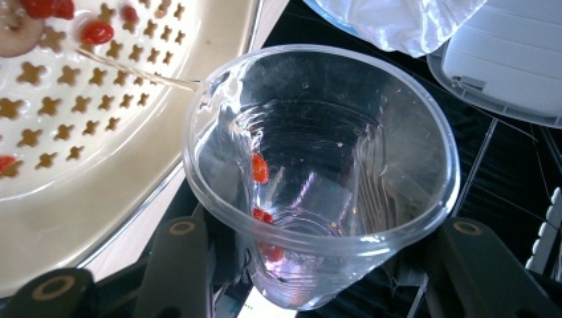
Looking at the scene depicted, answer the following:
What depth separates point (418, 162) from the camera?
9.4 centimetres

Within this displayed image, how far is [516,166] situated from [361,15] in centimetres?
220.6

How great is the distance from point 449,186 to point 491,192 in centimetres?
227.6

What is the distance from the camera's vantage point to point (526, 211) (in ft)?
6.22

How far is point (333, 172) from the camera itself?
0.508 ft

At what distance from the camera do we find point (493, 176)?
189.5 centimetres

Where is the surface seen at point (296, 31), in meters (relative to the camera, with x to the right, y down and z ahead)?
(0.089, -0.723, 1.628)

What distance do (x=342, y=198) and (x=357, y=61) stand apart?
0.07 m

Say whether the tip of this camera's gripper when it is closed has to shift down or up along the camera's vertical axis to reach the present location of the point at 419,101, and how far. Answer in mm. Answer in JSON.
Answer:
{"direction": "up", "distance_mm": 25}

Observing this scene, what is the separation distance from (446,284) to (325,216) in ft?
0.30

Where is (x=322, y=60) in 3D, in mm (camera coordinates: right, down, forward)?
(16, -38, 111)

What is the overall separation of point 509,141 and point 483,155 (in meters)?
0.20

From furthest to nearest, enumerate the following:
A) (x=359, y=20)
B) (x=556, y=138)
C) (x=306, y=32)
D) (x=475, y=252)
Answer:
(x=556, y=138)
(x=306, y=32)
(x=359, y=20)
(x=475, y=252)

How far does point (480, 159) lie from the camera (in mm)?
1897

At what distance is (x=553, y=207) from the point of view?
1872 millimetres

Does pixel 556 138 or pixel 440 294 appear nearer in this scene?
pixel 440 294

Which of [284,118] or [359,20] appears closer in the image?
[284,118]

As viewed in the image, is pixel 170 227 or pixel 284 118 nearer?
pixel 170 227

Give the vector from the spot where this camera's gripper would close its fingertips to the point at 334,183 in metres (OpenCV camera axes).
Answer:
(0.021, 0.007, 0.045)

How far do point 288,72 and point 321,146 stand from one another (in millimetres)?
46

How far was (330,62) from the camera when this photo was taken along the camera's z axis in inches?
4.37

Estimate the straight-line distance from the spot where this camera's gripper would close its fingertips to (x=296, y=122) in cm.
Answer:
3.2

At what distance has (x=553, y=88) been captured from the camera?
359 mm

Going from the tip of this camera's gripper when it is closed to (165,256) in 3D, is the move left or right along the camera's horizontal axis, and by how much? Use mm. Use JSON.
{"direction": "left", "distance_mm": 33}

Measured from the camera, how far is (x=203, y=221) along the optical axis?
0.236ft

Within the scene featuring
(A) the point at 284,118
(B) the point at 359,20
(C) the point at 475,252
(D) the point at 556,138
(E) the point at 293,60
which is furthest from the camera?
(D) the point at 556,138

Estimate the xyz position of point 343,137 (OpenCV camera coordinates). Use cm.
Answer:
(3.0, -1.0, 13.8)
